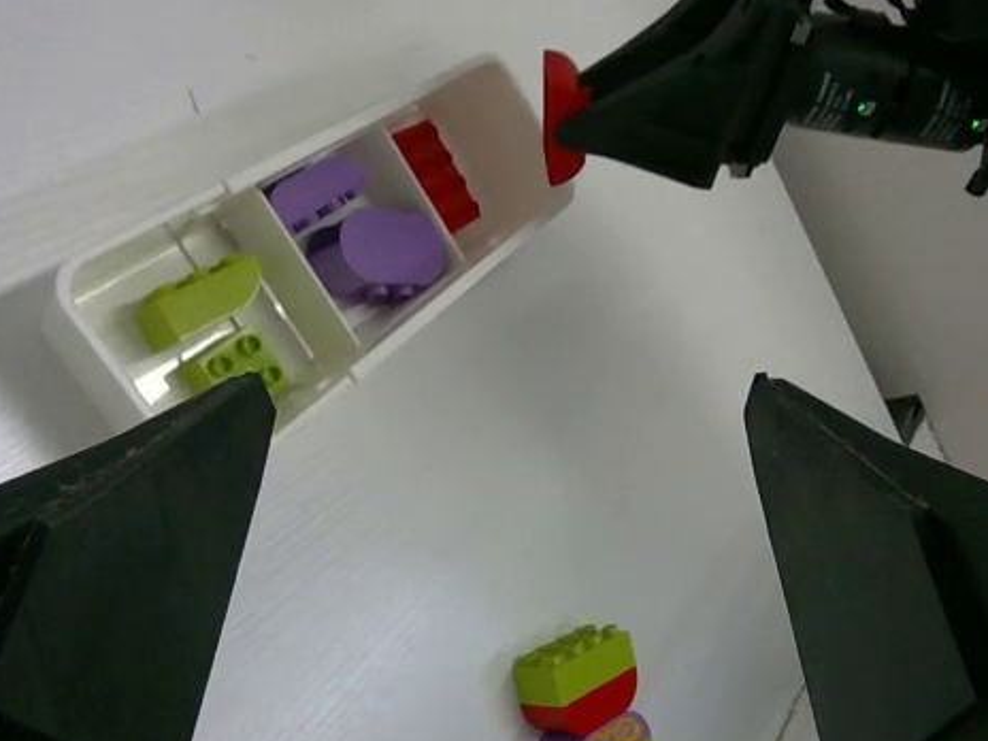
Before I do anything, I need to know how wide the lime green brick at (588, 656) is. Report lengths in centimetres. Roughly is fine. 3 cm
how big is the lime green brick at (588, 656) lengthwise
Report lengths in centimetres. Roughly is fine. 7 cm
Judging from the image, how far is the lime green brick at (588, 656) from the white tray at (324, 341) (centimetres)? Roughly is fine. 22 cm
